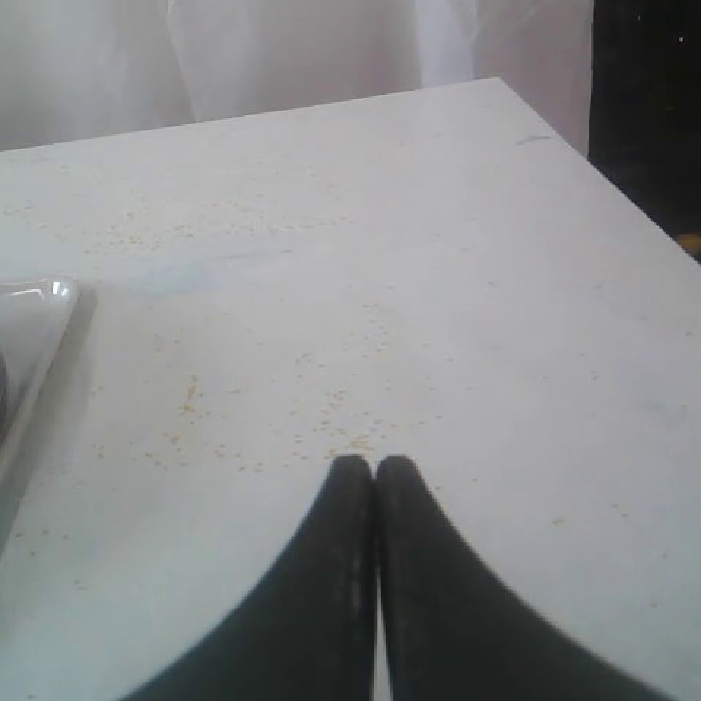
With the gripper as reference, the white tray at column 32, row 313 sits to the left.
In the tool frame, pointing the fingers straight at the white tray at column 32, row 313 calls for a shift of 20.0cm left and 7.7cm down.
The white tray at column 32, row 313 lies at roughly 44.6cm from the camera.
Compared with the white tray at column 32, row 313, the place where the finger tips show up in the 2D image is lower.
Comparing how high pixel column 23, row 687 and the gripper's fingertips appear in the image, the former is lower.
